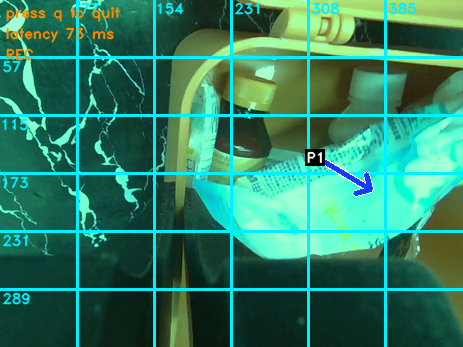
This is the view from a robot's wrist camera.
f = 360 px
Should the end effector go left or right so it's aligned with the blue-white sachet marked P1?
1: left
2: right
2
